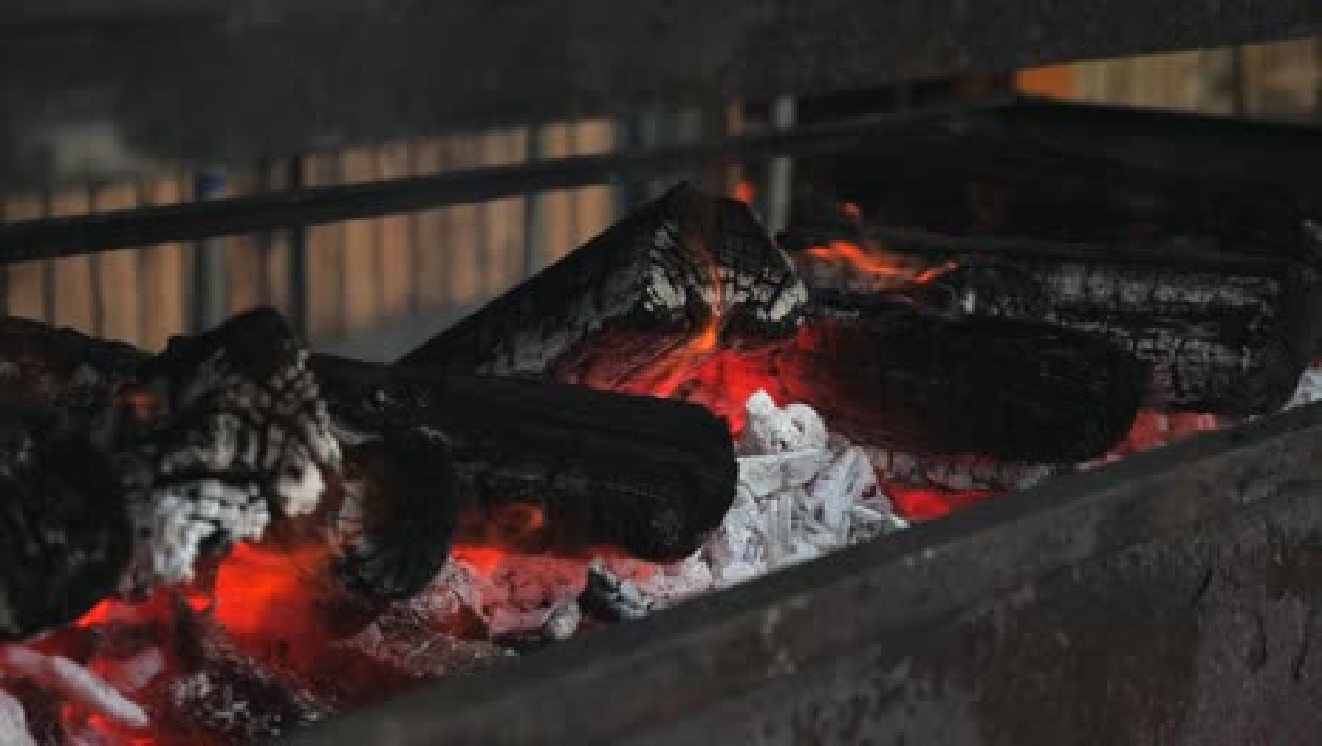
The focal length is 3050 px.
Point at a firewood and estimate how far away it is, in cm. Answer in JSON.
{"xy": [555, 453], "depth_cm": 176.0}
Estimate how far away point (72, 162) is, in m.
1.32
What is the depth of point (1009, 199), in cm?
253.5
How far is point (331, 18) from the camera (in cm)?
137.4
